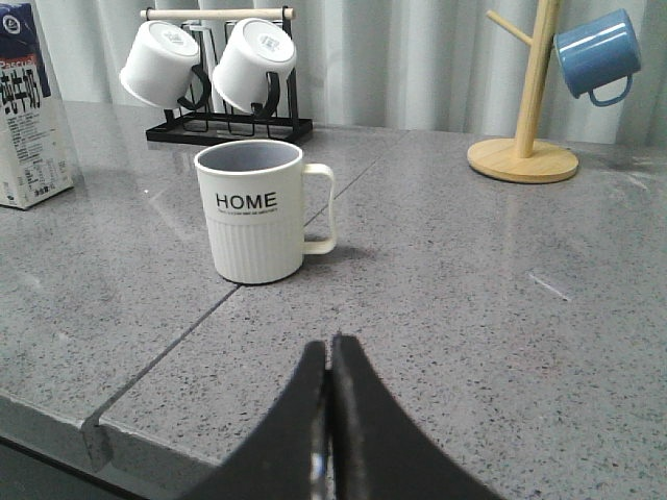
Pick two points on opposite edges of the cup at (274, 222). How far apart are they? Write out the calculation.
Real size ≈ 11.4 cm
Edges: (258, 139), (285, 276)
Size in pixels = √((285 − 258)² + (276 − 139)²) = 140 px
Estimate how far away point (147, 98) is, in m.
0.715
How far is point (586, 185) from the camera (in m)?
0.567
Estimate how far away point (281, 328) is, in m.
0.357
